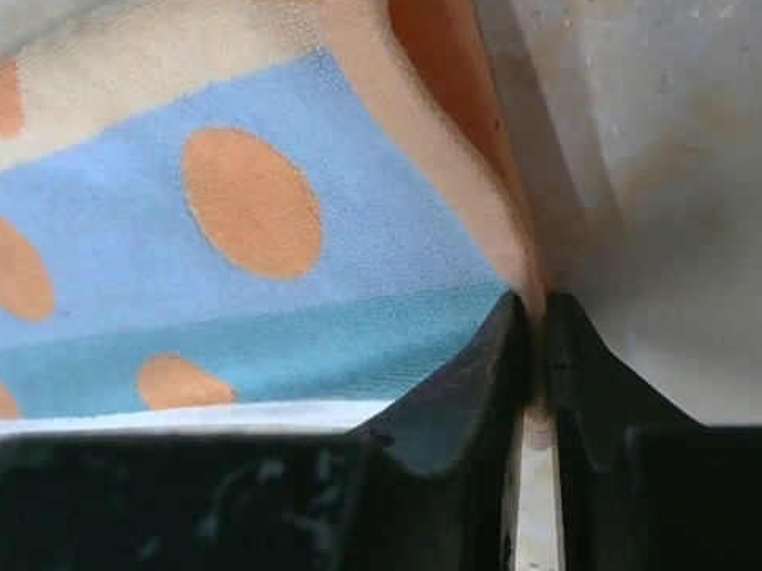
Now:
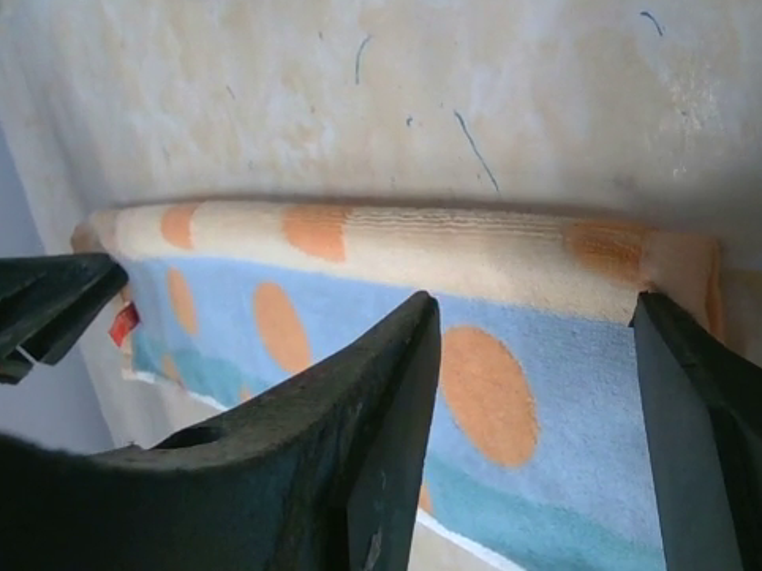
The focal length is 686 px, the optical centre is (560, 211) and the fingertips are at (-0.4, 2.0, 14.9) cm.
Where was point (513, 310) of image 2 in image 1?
[218, 88]
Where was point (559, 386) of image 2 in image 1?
[309, 141]
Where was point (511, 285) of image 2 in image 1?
[198, 57]
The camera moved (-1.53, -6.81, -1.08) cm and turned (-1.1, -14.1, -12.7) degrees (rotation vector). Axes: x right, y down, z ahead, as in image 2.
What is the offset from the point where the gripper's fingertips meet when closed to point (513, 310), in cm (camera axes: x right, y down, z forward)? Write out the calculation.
Same point in image 1: (218, 88)
Lens distortion: small
With the camera's turn undone = (218, 88) rotated by (1.1, 14.1, 12.7) degrees = (440, 36)
Disparity in y = 36 − 310 = -274 px
Pixels from centre = 36 − 211 = -175 px
Depth = (focal length × move down − pixels from centre × move ahead) ÷ disparity = (686 × (-6.81) − (-175) × (-1.08)) ÷ (-274) = (-4671.66 − 189) ÷ (-274) = -4860.66 ÷ (-274) = 17.7 cm
Right of the camera = (x − centre x) × depth ÷ focal length = (513 − 560) × 17.7 ÷ 686 = -1.2 cm
Down from the camera = (y − centre y) × depth ÷ focal length = (310 − 211) × 17.7 ÷ 686 = 2.6 cm
Offset = (right, down, depth) − fingertips = (-1.2, 2.6, 17.7) − (-0.4, 2.0, 14.9) = (-0.8, 0.6, 2.8) cm
Between the fingers? no
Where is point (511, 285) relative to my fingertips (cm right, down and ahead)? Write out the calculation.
Same point in image 1: (198, 57)
Lens distortion: small
With the camera's turn undone = (198, 57) rotated by (1.1, 14.1, 12.7) degrees = (429, 4)
Disparity in y = 4 − 285 = -281 px
Pixels from centre = 4 − 211 = -207 px
Depth = (focal length × move down − pixels from centre × move ahead) ÷ disparity = (686 × (-6.81) − (-207) × (-1.08)) ÷ (-281) = (-4671.66 − 223.56) ÷ (-281) = -4895.22 ÷ (-281) = 17.4 cm
Right of the camera = (x − centre x) × depth ÷ focal length = (511 − 560) × 17.4 ÷ 686 = -1.2 cm
Down from the camera = (y − centre y) × depth ÷ focal length = (285 − 211) × 17.4 ÷ 686 = 1.9 cm
Offset = (right, down, depth) − fingertips = (-1.2, 1.9, 17.4) − (-0.4, 2.0, 14.9) = (-0.8, -0.1, 2.5) cm
Between the fingers? no
